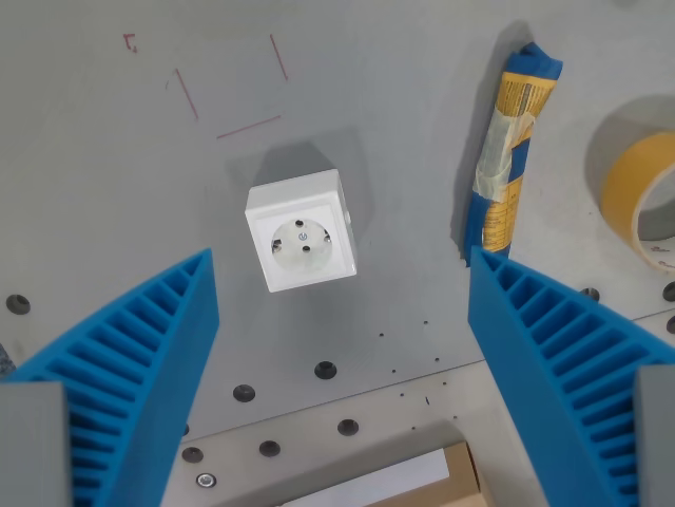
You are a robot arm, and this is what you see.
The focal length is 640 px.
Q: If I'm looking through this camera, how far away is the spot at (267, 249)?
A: 41.7 centimetres
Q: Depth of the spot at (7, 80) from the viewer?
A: 41.3 centimetres
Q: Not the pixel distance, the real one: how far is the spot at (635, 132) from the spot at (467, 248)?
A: 13.7 centimetres
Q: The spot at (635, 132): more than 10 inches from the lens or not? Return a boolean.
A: True
